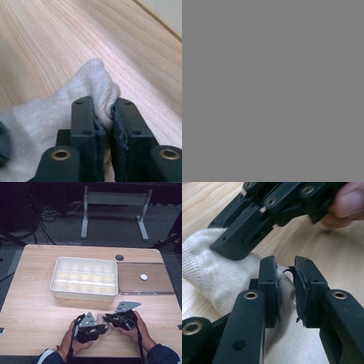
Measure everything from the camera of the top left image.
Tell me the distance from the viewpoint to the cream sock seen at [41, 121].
0.094 m
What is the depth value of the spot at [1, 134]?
0.087 m
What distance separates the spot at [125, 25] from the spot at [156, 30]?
0.024 m
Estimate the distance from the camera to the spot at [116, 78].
0.156 m
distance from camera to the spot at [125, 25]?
0.185 m
